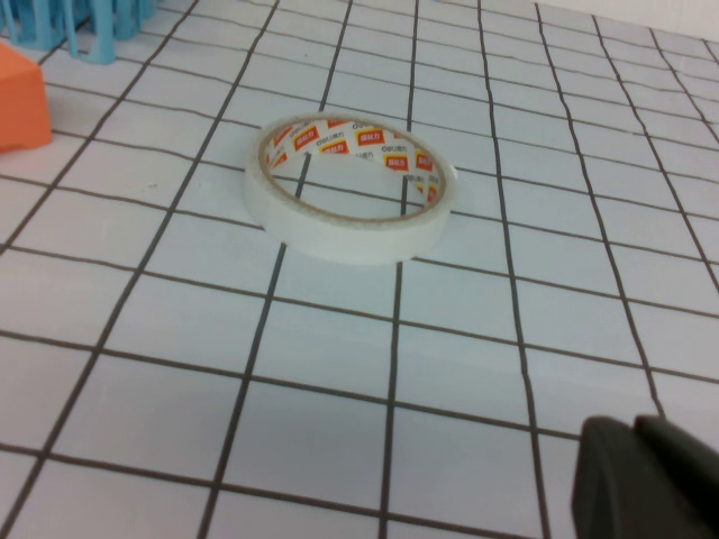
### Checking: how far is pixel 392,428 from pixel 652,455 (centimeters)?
11.8

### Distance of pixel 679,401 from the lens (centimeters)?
23.9

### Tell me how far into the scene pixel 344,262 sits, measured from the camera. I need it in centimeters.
26.0

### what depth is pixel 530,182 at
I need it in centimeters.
32.9

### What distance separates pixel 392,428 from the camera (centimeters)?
20.9

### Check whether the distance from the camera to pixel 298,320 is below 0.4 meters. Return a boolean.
true

